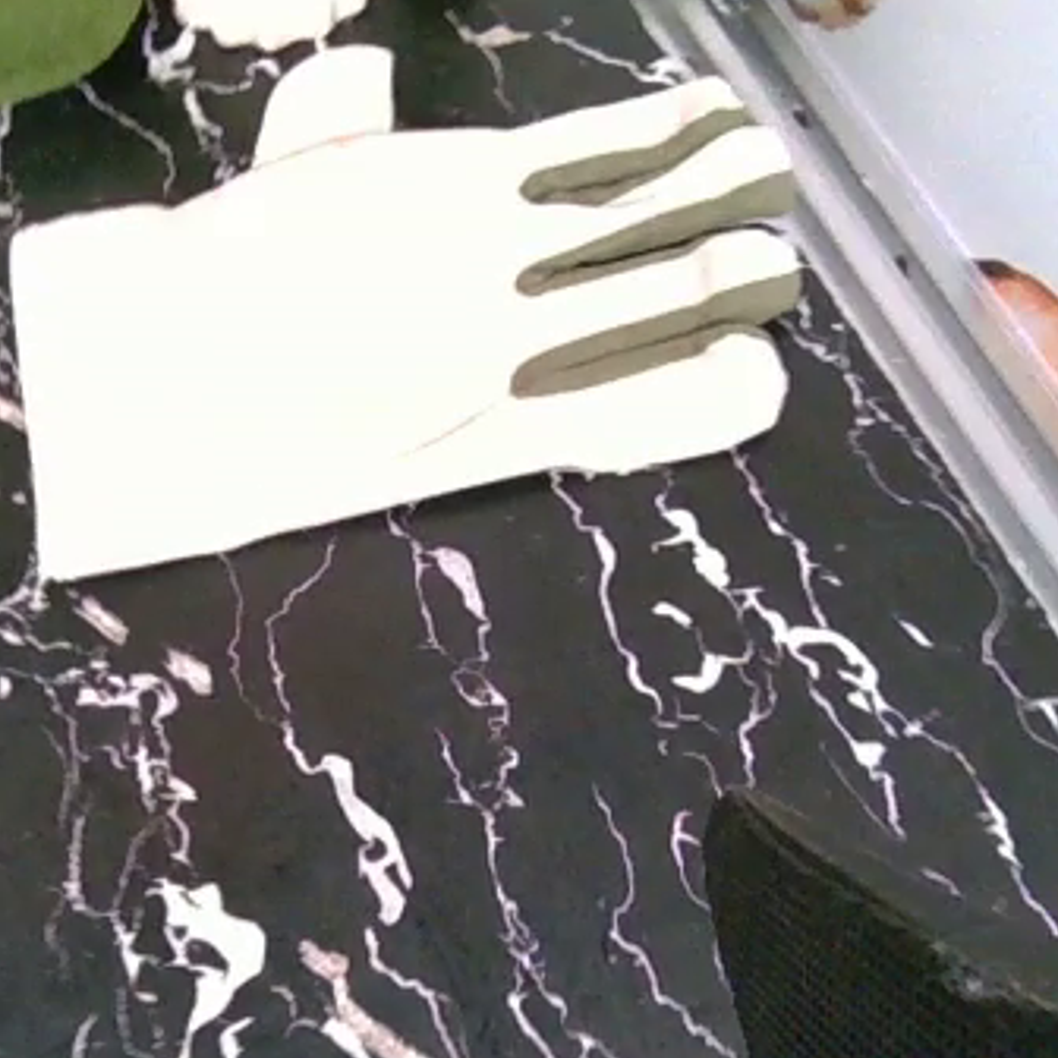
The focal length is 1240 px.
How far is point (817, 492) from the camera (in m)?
0.38
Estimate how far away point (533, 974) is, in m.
0.34
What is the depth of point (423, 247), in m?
0.41
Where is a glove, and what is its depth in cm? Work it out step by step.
Location: (417, 316)
Endpoints: (20, 352), (789, 199)
Span in pixels = √((789 - 20)² + (352 - 199)²) = 784 px
Physical span ≈ 25.7 cm
Distance = focal length × physical span / span in pixels = 1240 × 25.7 / 784 = 40.6 cm
